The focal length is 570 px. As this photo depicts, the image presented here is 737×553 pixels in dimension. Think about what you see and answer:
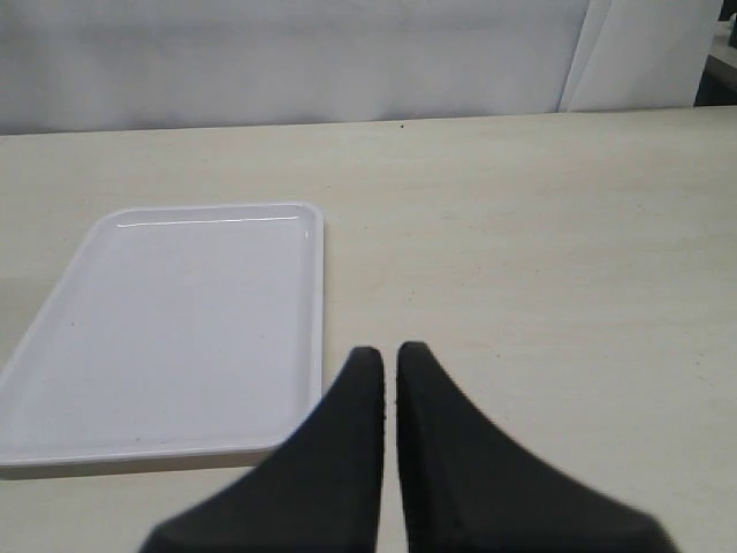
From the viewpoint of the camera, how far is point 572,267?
16.69 inches

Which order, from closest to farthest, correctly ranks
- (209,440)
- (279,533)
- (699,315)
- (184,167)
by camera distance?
(279,533), (209,440), (699,315), (184,167)

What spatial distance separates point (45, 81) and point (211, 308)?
0.431 meters

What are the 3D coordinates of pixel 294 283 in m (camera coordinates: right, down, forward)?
(-0.052, 0.023, 0.407)

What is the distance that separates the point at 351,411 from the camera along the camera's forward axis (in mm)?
86

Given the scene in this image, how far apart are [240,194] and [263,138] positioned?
0.125m

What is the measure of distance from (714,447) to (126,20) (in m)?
0.643

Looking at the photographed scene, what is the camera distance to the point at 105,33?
2.034 feet

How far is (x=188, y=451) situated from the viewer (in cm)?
28.9

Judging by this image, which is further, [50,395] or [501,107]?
[501,107]

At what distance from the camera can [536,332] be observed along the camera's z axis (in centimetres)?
36.7

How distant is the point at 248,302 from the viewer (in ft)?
1.285

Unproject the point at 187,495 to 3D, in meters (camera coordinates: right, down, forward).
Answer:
(-0.087, 0.118, 0.278)

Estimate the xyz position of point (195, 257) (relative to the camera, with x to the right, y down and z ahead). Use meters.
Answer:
(-0.132, 0.004, 0.436)

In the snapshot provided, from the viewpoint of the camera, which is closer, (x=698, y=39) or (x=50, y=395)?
(x=50, y=395)

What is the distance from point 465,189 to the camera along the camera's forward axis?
0.524 m

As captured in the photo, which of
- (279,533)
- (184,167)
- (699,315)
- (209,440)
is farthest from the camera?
(184,167)

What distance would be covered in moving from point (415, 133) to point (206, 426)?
1.380 feet

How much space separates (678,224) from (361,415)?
0.470m

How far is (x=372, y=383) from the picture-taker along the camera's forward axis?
0.097 meters

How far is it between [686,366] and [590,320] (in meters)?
0.060

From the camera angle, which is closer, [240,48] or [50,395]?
[50,395]

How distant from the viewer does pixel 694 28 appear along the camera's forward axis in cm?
63.3
